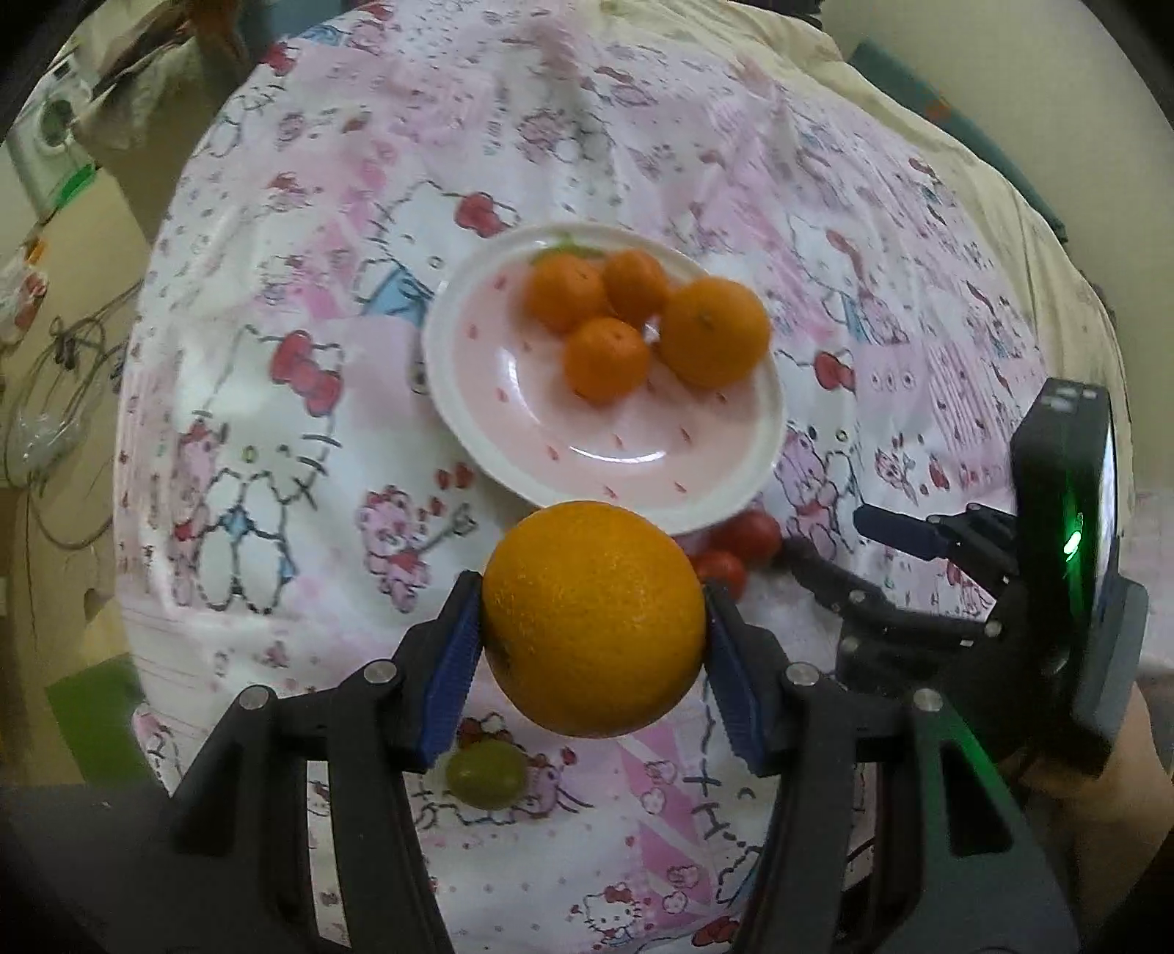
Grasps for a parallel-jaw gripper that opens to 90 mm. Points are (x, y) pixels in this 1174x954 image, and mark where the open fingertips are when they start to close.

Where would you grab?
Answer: [[420, 769], [553, 768]]

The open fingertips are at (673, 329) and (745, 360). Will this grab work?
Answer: No

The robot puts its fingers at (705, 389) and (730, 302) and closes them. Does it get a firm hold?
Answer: Yes

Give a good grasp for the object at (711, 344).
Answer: [[641, 318], [772, 371]]

